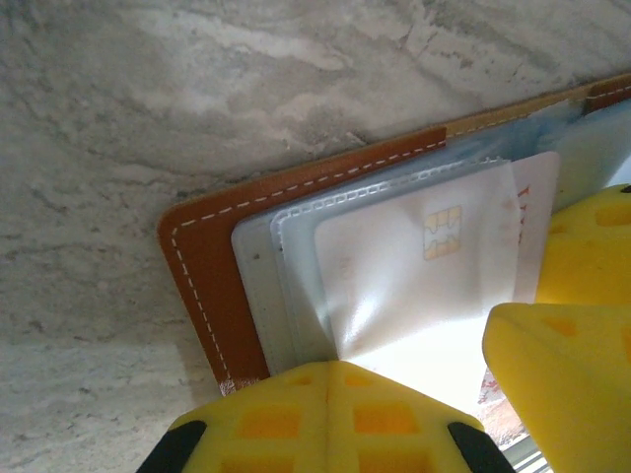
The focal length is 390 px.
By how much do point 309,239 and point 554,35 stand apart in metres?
0.07

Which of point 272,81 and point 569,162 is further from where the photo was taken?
point 569,162

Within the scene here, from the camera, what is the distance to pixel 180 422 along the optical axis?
0.206 ft

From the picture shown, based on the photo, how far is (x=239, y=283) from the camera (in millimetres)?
72

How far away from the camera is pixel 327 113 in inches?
2.66

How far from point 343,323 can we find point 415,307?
0.02m

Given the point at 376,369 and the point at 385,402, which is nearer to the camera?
the point at 385,402

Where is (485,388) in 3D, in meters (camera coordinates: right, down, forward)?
(0.053, 0.049, 0.124)

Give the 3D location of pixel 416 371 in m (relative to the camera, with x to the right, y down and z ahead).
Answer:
(0.026, 0.036, 0.103)

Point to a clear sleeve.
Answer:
[296,256]

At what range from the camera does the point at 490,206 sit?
0.264ft

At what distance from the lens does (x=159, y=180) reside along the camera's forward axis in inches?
2.38

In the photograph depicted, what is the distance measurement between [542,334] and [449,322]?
0.03m

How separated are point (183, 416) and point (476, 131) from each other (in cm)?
7.9

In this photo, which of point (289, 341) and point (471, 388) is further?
point (471, 388)

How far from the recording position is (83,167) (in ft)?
0.18

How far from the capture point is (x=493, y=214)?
8.2cm

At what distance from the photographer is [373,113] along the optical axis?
2.82 inches
